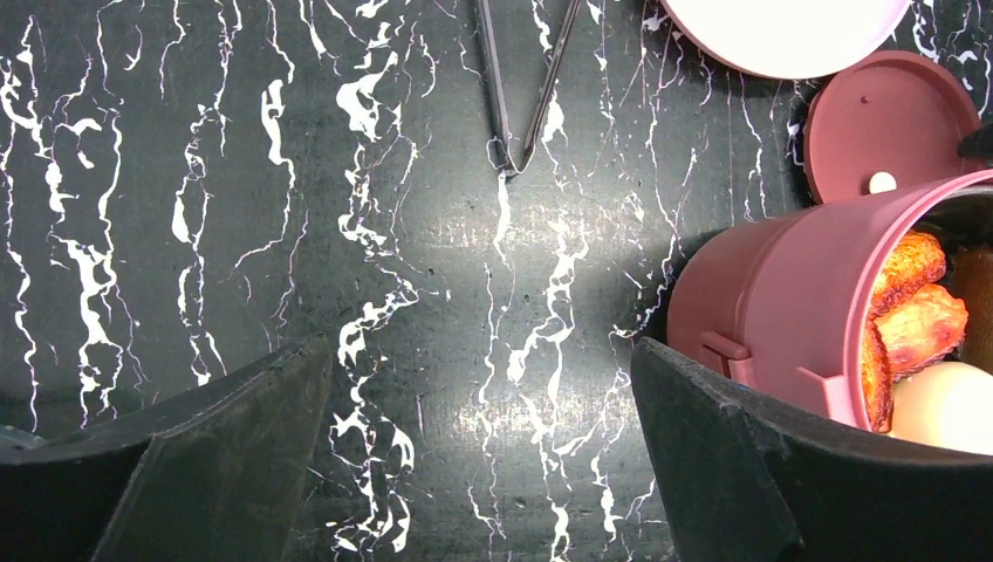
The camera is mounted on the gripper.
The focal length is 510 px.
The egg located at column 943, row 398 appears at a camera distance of twenty-two centimetres.
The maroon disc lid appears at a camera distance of thirty-six centimetres.
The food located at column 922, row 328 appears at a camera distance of twenty-three centimetres.
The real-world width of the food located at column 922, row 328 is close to three centimetres.
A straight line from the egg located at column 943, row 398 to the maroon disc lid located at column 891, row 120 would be twenty-four centimetres long.
